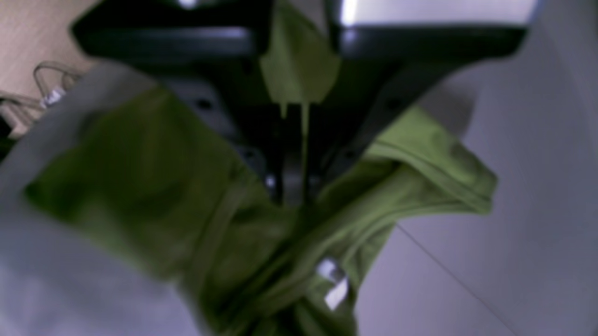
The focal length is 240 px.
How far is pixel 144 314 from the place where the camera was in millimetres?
162

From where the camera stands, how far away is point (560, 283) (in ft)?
0.802

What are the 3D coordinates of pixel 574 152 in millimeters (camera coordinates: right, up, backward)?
(302, 16, -265)

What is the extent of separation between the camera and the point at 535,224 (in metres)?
0.241

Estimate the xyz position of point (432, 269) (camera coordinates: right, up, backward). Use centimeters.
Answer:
(11.4, -8.7, -21.2)

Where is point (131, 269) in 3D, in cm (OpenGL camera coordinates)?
(-10.7, -6.6, -16.1)

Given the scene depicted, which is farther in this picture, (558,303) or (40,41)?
(40,41)

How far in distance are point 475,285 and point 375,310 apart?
9.6 cm

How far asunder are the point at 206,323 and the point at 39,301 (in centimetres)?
10.4

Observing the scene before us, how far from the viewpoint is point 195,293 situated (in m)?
0.163

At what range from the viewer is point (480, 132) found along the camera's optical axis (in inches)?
9.35

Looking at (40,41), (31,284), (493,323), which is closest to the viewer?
(31,284)

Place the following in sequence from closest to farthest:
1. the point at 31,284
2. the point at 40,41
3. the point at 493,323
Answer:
the point at 31,284, the point at 493,323, the point at 40,41

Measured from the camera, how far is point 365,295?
197 millimetres

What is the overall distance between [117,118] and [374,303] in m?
0.227

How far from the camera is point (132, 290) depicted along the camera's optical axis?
6.38 inches

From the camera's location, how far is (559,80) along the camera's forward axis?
0.889 ft

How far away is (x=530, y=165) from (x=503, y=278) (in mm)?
114

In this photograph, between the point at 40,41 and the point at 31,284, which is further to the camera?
the point at 40,41

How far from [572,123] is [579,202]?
8.7cm

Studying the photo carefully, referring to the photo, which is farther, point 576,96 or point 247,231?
point 576,96

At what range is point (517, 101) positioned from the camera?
25.2 centimetres

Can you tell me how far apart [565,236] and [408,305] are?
0.644 ft
